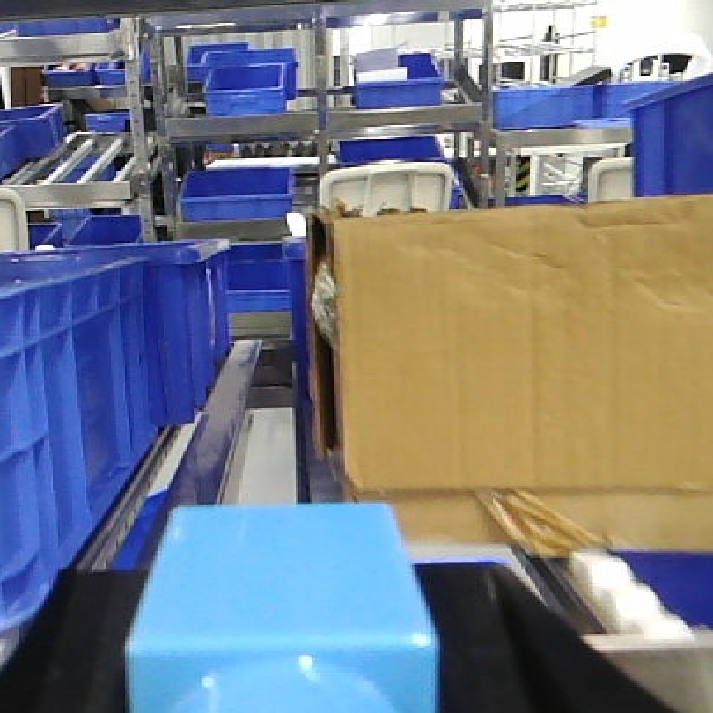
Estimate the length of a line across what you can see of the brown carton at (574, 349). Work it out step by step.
Physical size: about 18.3 cm
Edge pixels: (574, 206), (574, 550)
Apparent size = 550 - 206 = 344 px
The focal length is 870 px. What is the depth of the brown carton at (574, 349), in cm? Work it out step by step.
Depth = focal length * physical size / apparent size = 870 * 18.3 / 344 = 46.3 cm
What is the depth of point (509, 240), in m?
0.45
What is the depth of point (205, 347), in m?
0.85
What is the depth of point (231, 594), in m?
0.09
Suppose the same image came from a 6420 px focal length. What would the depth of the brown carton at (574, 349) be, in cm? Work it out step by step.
Depth = focal length * physical size / apparent size = 6420 * 18.3 / 344 = 341.5 cm
